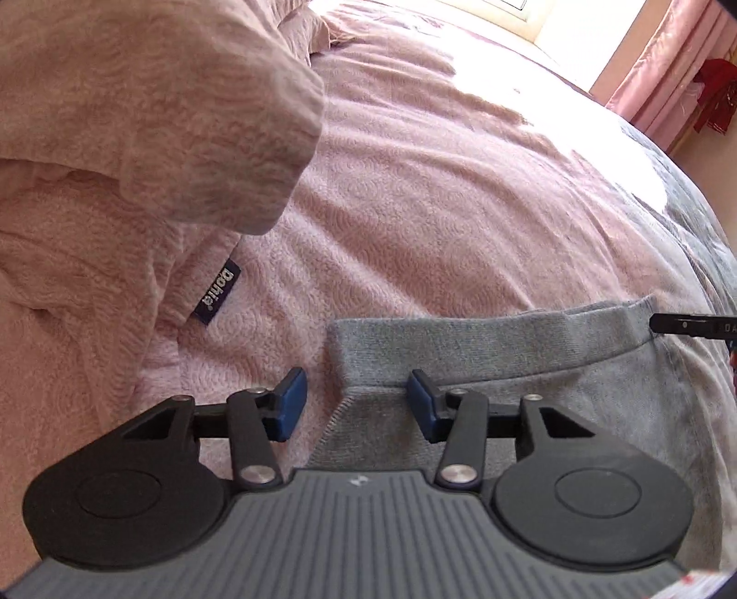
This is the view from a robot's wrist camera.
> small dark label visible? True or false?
true
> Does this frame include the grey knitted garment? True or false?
true
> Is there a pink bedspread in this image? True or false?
true
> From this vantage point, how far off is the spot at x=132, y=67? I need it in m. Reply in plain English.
In this image, the depth of the spot at x=132, y=67 is roughly 0.069 m.
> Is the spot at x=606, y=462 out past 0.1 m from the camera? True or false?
false
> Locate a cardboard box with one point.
This image doesn't seem to have a cardboard box in it.
